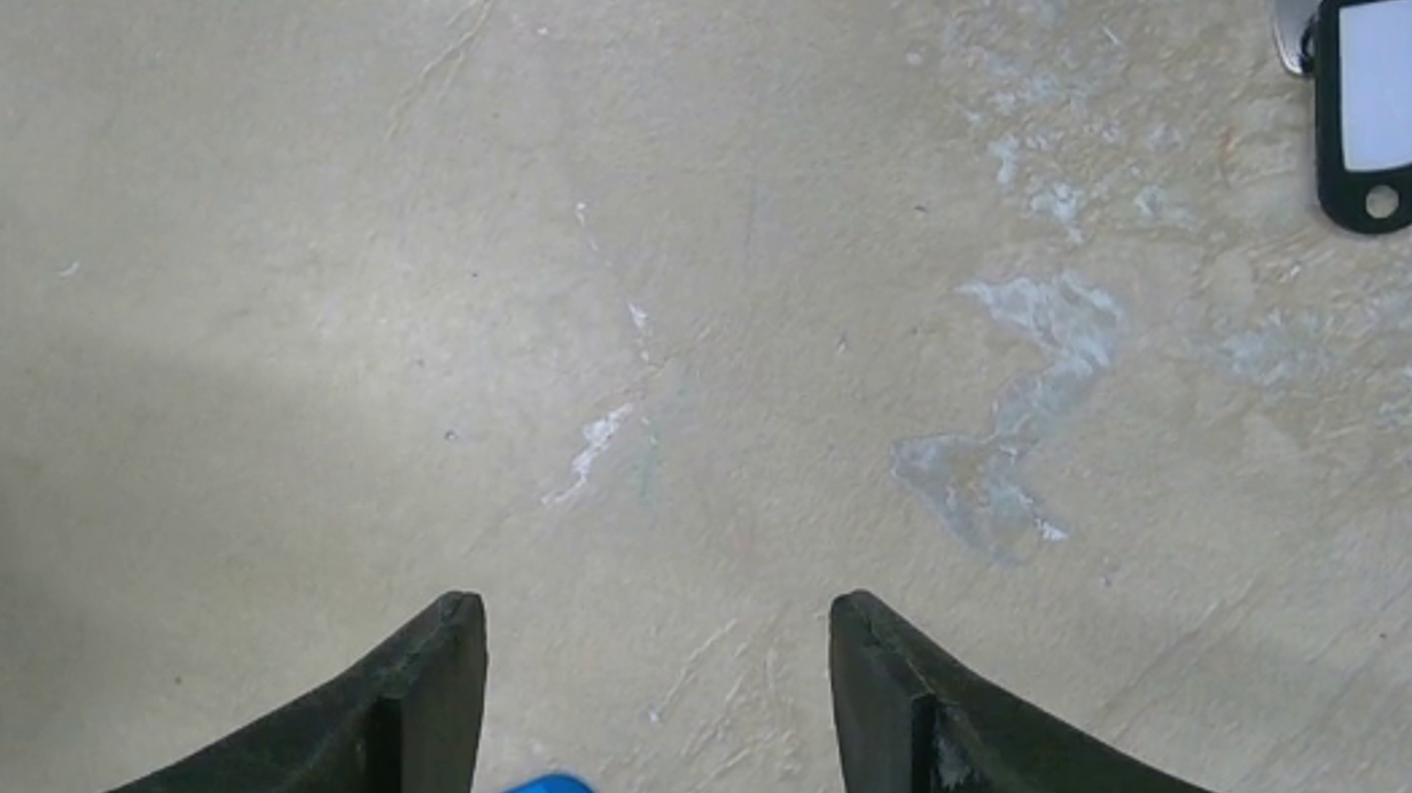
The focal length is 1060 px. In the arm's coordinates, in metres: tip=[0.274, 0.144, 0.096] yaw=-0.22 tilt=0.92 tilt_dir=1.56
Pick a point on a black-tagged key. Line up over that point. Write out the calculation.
Black-tagged key: at (1383, 22)
Where the gripper would land: (762, 571)
Offset right in the picture: about 0.116 m
Offset up in the picture: about 0.103 m
Picture right, in the arm's axes = (cos(yaw), sin(yaw)) = (cos(-0.22), sin(-0.22)) = (0.976, -0.218)
Picture up, in the arm's axes = (-sin(yaw), cos(yaw)) = (0.218, 0.976)
Move = offset right * picture right + offset up * picture up = 0.116 * (0.976, -0.218) + 0.103 * (0.218, 0.976) = (0.136, 0.075) m
Target = tip + move = (0.274, 0.144) + (0.136, 0.075) = (0.410, 0.219) m
Distance to move = sqrt(0.136^2 + 0.075^2) = 0.155 m
Lined up already (within 0.02 m)? 0.155 >= 0.02, so no
